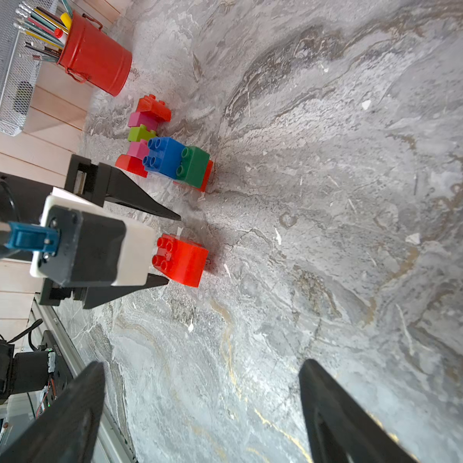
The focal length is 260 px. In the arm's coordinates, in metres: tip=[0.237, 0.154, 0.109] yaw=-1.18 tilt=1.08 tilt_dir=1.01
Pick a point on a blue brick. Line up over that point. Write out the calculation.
Blue brick: at (163, 159)
Spot straight below the gripper: (325, 356)
Gap right in the image ≈ -0.101 m
Gap up in the image ≈ 0.151 m
Image right, in the arm's axes = (cos(yaw), sin(yaw)) = (cos(-1.18), sin(-1.18)) = (0.381, -0.925)
Image up, in the arm's axes = (-sin(yaw), cos(yaw)) = (0.925, 0.381)
Move = gap right × image right + gap up × image up = -0.101 × (0.381, -0.925) + 0.151 × (0.925, 0.381) = (0.101, 0.151) m
New position = tip + move = (0.237, 0.154) + (0.101, 0.151) = (0.338, 0.305) m
Distance to move = √(0.101² + 0.151²) = 0.182 m
Lined up already (within 0.02 m)? 0.182 ≥ 0.02, so no
